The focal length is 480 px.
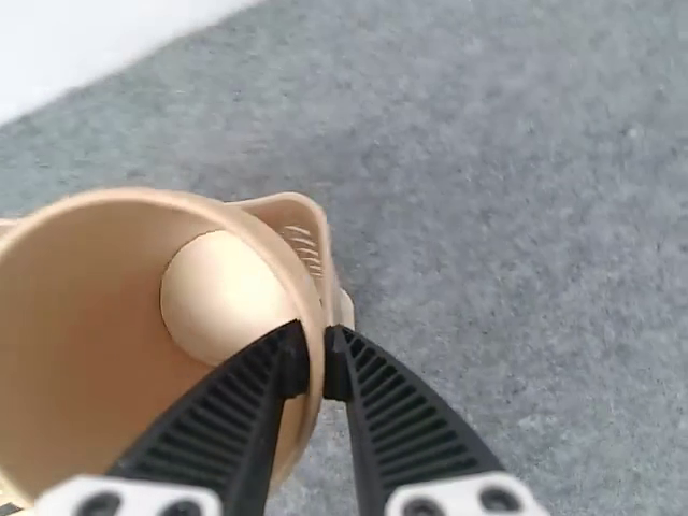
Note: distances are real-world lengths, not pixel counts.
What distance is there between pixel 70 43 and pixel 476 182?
30.9cm

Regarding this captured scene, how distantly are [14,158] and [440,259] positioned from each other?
0.34 meters

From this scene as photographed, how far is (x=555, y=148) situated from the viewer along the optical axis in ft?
1.16

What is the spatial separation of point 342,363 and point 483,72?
326 millimetres

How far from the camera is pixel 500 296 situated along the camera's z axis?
32.5 centimetres

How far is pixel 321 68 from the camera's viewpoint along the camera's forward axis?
1.273 ft

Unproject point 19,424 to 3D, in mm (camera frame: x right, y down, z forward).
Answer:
(-90, 45, 130)

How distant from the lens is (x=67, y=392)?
14.6cm

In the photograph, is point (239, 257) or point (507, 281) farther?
point (507, 281)

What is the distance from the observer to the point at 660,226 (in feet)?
1.08

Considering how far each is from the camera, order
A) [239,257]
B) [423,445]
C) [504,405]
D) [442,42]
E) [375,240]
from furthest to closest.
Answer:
1. [442,42]
2. [375,240]
3. [504,405]
4. [239,257]
5. [423,445]

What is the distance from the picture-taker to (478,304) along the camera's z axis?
32.4cm

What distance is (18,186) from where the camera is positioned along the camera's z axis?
0.38 m

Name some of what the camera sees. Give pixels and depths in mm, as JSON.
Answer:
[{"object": "paper cup", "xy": [109, 324], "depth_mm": 165}]

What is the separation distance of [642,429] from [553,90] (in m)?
0.24

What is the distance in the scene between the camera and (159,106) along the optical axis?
38.8cm

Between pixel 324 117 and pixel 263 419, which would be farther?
pixel 324 117

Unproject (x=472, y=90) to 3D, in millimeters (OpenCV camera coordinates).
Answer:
(90, -128, 372)
